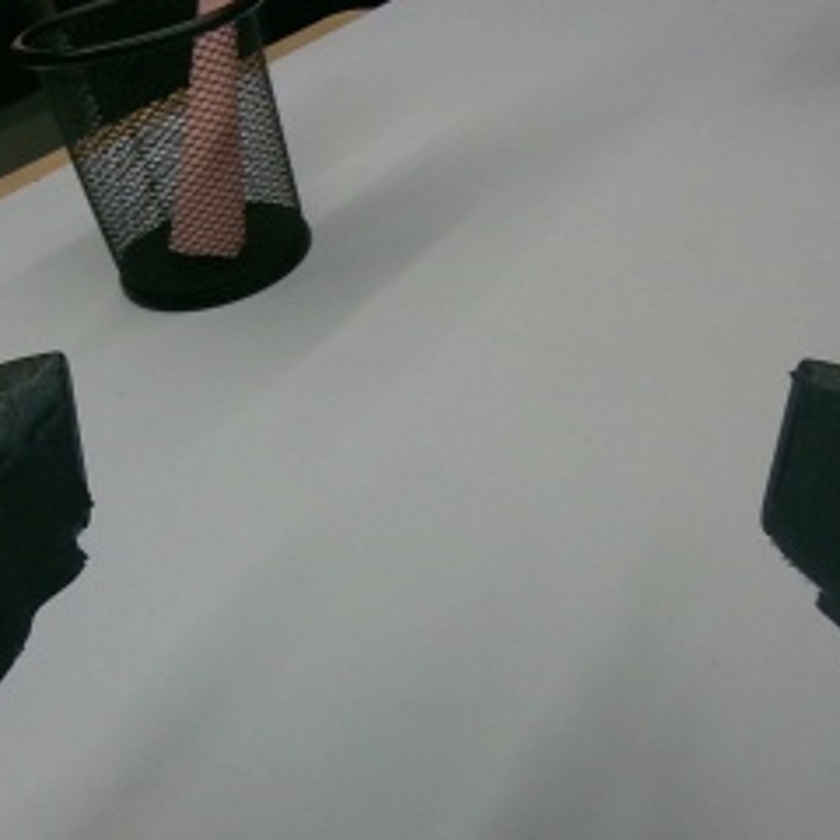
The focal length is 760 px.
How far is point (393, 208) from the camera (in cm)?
34.1
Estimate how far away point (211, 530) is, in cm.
20.9
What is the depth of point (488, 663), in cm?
16.4
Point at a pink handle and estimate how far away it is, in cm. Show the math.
Position in the image: (208, 159)
Endpoints: (183, 141), (239, 141)
Span in pixels = 239 − 183 = 56 px
Actual span ≈ 2.0 cm
Depth = focal length × actual span / span in pixels = 760 × 2.0 / 56 = 27.1 cm
